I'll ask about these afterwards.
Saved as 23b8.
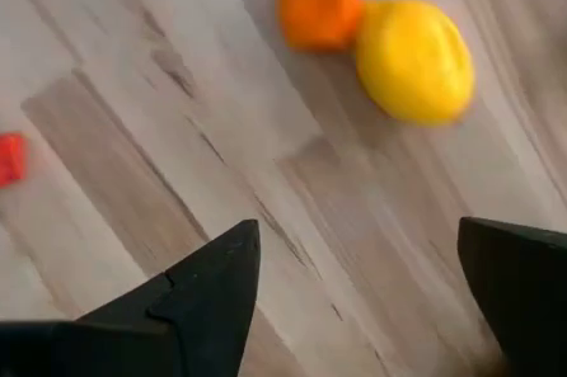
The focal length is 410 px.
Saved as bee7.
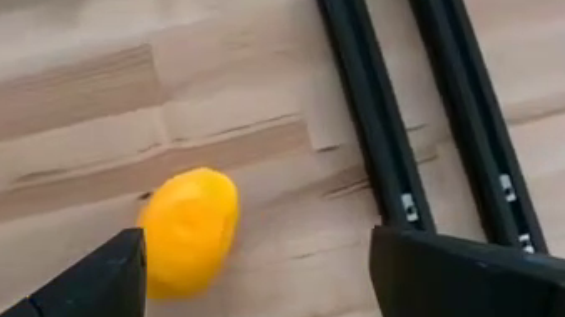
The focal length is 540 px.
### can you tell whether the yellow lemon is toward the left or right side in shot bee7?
left

